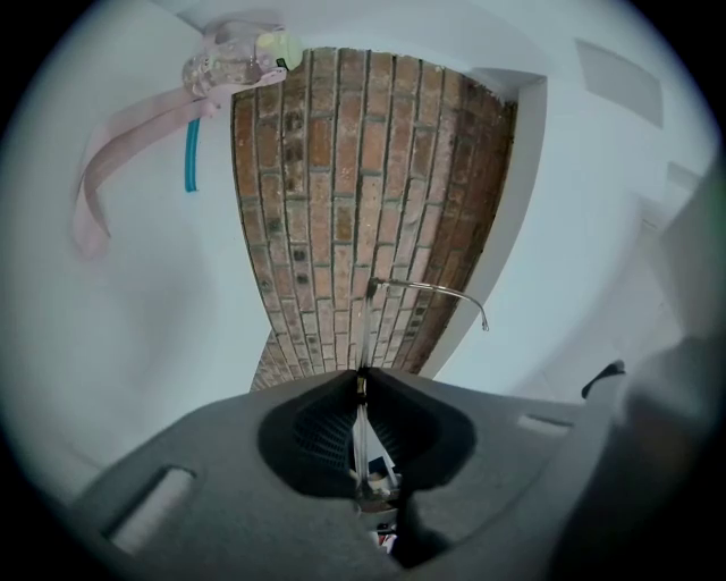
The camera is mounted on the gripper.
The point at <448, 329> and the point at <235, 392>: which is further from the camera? The point at <448, 329>
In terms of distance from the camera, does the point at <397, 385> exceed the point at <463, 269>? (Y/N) N
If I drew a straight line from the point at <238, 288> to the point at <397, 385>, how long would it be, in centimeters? ~46.6 cm
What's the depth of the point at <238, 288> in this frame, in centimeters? ~38.9 cm
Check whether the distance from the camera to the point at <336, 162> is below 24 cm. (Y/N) N
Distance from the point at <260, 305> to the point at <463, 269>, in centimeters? ~69.0 cm
